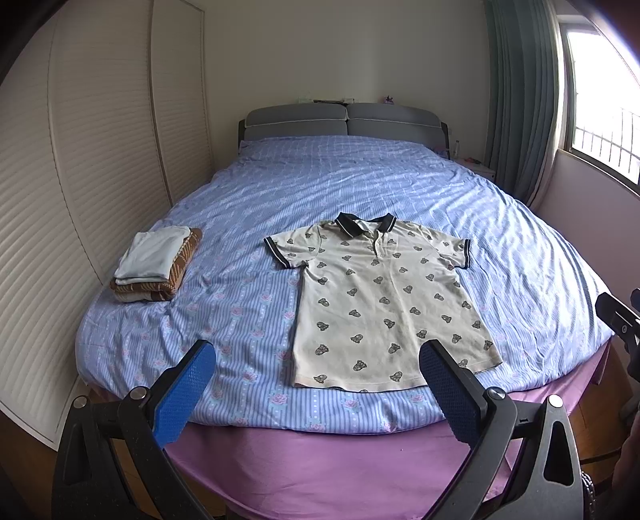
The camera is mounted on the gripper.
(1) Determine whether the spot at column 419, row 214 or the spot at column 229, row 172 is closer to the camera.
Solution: The spot at column 419, row 214 is nearer.
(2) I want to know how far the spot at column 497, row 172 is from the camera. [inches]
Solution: Maybe 70.8 inches.
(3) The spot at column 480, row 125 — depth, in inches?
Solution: I'd estimate 73.0 inches.
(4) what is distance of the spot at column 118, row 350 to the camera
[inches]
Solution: About 15.2 inches from the camera.
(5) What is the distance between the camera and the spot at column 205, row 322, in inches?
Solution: Maybe 17.3 inches.
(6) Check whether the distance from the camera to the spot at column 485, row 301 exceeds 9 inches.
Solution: yes
